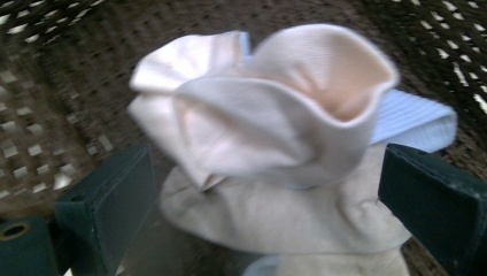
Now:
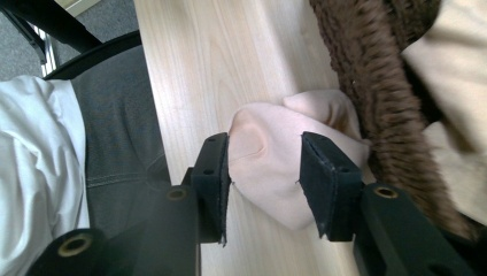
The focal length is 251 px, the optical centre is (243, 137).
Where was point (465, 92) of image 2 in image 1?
[175, 138]
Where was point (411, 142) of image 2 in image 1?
moved
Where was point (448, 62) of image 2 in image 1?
[159, 114]
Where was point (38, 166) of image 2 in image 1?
out of view
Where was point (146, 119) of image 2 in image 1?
out of view
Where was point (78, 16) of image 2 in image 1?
out of view
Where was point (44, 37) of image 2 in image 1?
out of view
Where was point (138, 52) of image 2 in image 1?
out of view
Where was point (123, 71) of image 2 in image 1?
out of view
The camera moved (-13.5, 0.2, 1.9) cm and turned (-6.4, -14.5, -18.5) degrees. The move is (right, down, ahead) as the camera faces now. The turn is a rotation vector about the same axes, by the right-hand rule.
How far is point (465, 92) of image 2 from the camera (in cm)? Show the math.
Same point in image 1: (175, 138)
Lens distortion: small
Corrected for the turn = (175, 138) rotated by (6.4, 14.5, 18.5) degrees = (246, 100)
Disparity in x = 246 − 465 = -219 px
Pixels from centre = 246 − 243 = 3 px
Depth = (focal length × move right − pixels from centre × move ahead) / disparity = (251 × (-13.5) − 3 × 1.9) / (-219) = (-3388.5 − 5.7) / (-219) = -3394.2 / (-219) = 15.5 cm
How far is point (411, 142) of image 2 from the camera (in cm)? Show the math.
Same point in image 1: it moved, so can't triangulate
Depth by eye ≈ 8.4 cm
